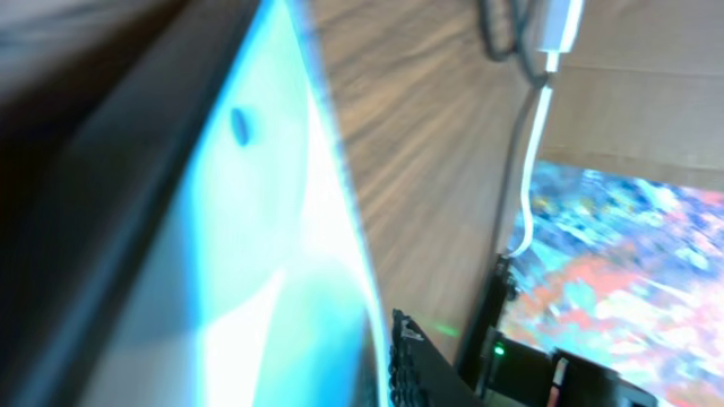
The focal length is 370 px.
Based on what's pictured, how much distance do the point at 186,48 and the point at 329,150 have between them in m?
0.041

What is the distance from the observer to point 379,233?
128mm

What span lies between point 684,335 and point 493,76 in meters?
1.085

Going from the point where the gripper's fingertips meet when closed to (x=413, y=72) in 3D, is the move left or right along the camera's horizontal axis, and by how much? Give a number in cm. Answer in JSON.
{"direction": "right", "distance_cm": 1.7}

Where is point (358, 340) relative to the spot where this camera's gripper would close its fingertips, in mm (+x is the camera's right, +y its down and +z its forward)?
(-1, 12, 27)

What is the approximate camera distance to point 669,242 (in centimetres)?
81.3

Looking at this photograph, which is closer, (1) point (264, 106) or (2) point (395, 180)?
(1) point (264, 106)

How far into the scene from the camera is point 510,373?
0.384m

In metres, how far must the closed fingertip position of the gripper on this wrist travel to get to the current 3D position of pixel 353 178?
0.042

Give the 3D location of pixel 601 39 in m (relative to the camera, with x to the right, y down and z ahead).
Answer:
(0.426, -0.296, 0.650)

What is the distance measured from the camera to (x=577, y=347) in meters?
1.129

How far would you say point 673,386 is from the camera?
3.294 feet

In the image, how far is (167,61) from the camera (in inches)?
2.05

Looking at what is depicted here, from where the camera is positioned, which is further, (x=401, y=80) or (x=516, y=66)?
(x=516, y=66)

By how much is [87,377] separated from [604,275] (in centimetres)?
112.7

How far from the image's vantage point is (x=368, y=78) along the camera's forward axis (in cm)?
9.7

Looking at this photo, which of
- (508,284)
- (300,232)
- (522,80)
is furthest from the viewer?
(508,284)

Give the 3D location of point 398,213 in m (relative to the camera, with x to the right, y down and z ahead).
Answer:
(0.014, 0.003, 0.140)

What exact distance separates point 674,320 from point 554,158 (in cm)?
53.2

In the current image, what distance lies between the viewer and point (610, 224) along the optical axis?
857 mm

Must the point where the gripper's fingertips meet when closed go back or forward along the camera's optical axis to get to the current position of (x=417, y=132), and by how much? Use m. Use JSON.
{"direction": "forward", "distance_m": 0.041}

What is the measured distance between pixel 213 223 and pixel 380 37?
0.215ft

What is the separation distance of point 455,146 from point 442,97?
41mm

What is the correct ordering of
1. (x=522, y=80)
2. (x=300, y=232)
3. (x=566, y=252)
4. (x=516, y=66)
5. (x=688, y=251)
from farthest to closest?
(x=566, y=252), (x=688, y=251), (x=522, y=80), (x=516, y=66), (x=300, y=232)

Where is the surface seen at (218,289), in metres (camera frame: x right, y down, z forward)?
(-0.027, 0.016, 0.068)

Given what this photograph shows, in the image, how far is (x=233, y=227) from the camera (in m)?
0.068

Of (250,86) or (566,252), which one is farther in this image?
(566,252)
